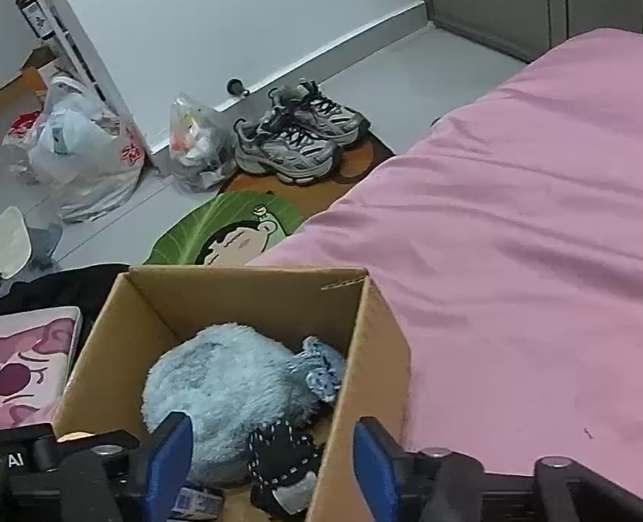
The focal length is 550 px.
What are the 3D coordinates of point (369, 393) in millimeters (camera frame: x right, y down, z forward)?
(21, 58, 240)

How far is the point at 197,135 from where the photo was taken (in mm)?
1146

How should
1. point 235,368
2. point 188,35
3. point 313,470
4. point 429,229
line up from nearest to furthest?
1. point 313,470
2. point 235,368
3. point 429,229
4. point 188,35

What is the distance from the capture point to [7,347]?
0.916 meters

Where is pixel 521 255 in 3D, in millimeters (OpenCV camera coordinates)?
(132, -5, 349)

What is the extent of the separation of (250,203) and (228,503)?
0.899 m

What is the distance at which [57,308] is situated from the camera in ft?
3.262

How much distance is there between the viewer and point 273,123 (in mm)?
1115

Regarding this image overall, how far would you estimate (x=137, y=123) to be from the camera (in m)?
1.211

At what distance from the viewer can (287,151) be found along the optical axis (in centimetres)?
112.5

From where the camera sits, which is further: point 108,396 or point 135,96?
point 135,96

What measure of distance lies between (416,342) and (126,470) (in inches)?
10.24

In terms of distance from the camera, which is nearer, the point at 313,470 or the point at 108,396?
the point at 313,470

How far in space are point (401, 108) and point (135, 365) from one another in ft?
3.585

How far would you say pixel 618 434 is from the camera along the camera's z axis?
0.851ft

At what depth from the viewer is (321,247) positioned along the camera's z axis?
0.402m

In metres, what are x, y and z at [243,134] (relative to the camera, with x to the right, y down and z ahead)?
(-0.165, -0.273, 1.168)

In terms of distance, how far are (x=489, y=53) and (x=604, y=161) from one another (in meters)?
1.107

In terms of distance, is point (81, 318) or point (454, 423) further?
point (81, 318)

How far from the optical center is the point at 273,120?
1.113 m

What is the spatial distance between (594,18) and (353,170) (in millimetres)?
652

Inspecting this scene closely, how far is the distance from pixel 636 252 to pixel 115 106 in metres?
1.223

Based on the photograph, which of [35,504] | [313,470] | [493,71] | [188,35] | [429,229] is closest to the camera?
[35,504]
